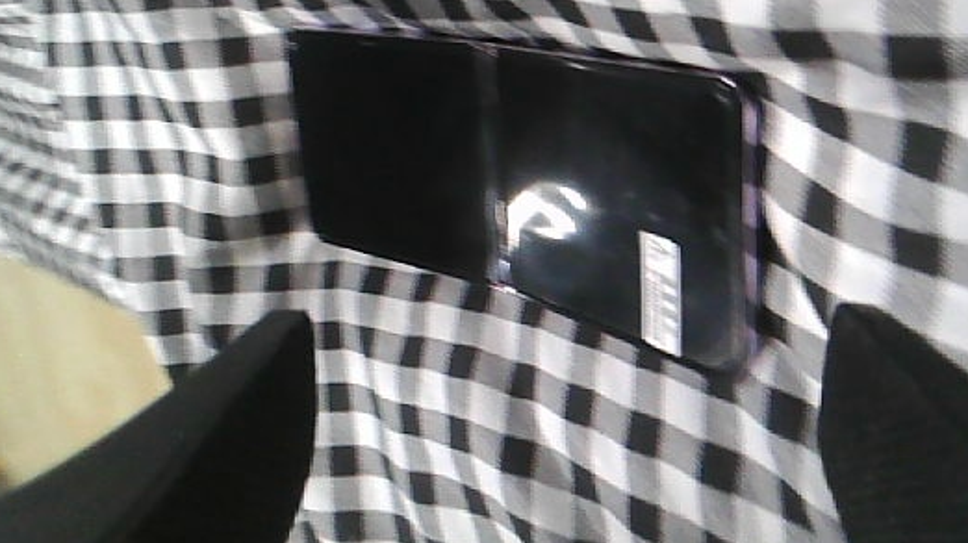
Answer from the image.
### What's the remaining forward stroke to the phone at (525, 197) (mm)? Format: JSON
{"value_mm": 122}

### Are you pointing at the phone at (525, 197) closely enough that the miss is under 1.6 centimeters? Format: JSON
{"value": false}

